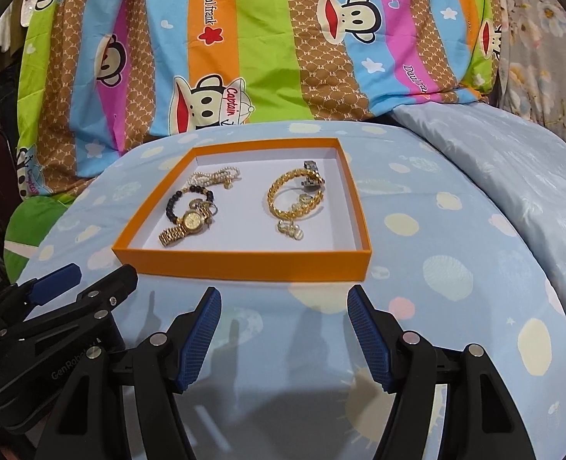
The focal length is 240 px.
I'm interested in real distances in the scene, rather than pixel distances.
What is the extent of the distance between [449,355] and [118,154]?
78.7 cm

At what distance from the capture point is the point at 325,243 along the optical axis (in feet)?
0.66

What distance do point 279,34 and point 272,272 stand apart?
629 mm

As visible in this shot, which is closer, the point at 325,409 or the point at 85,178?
the point at 325,409

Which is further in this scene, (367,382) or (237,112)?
(237,112)

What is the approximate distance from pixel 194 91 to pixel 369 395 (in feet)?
2.07

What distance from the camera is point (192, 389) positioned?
0.377ft

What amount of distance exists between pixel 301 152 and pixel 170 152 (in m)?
0.26

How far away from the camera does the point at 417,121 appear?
1.274ft

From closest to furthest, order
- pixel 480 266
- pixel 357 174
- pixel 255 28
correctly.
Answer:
pixel 480 266 < pixel 357 174 < pixel 255 28

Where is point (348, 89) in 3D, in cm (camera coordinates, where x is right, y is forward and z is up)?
(15.6, 48.9, 33.7)

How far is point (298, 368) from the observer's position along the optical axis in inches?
4.89

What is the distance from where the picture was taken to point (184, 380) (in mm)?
61

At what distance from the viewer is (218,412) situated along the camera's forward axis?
10.5cm

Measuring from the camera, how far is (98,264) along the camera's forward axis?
0.20 meters

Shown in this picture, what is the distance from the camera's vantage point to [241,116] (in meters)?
0.52

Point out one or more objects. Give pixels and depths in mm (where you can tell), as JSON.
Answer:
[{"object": "pale blue sheet", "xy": [515, 173]}, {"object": "striped monkey-print quilt", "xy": [264, 49], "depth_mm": 487}, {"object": "pearl bracelet", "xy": [216, 175]}, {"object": "dark bead bracelet", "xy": [170, 207]}, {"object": "orange-rimmed shallow tray", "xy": [245, 270], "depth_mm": 167}, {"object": "round blue cushion", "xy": [457, 262], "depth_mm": 169}]

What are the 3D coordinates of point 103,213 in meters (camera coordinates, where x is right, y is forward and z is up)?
(-0.256, 0.272, 0.024)
